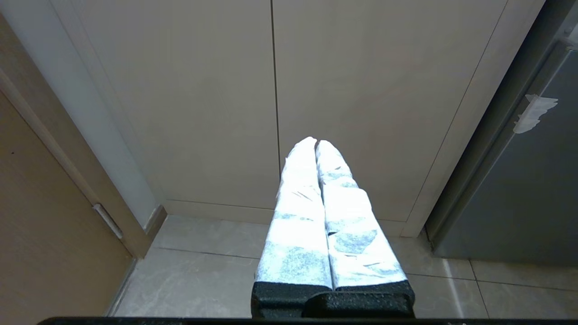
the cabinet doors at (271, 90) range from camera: 774 mm
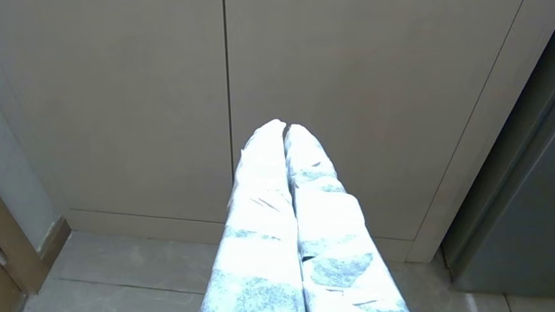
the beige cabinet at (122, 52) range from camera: 787 mm
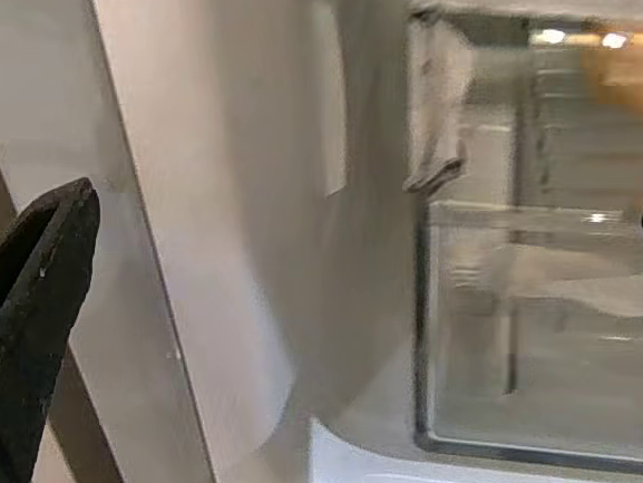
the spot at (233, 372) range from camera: 166 mm
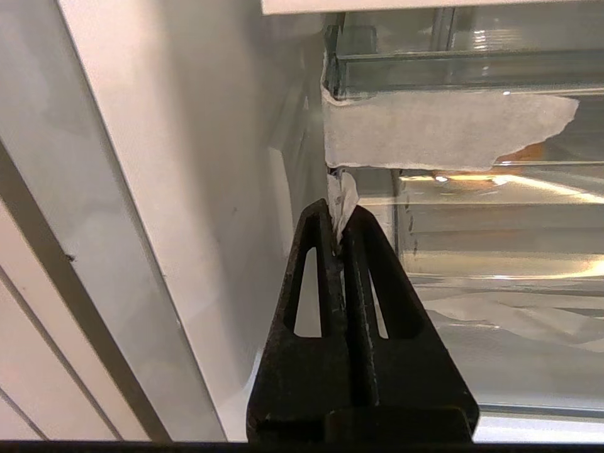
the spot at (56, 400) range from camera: 214 mm
